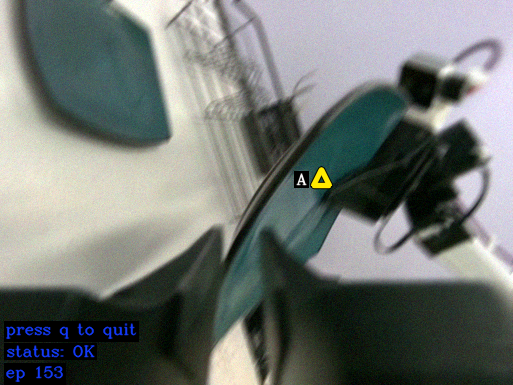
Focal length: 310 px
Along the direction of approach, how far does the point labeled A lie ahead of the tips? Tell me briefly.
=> Close to 7 cm.
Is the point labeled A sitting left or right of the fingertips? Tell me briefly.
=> Should be right.
